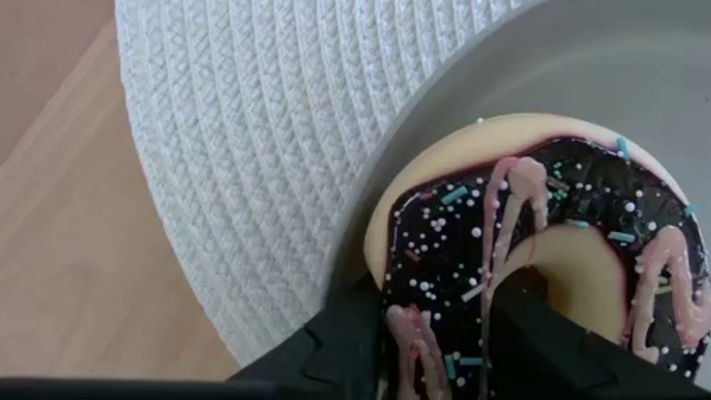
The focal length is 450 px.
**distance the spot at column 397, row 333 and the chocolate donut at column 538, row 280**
About 3.9 centimeters, straight-line.

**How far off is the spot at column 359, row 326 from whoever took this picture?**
Depth: 7.7 centimeters.

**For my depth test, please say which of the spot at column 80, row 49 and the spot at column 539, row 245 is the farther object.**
The spot at column 80, row 49 is deeper.

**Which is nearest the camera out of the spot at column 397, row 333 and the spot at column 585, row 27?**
The spot at column 397, row 333, it seems.

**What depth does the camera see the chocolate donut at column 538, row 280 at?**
It's roughly 10.1 centimeters from the lens.

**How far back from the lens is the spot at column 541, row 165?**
8.6 centimeters, roughly.

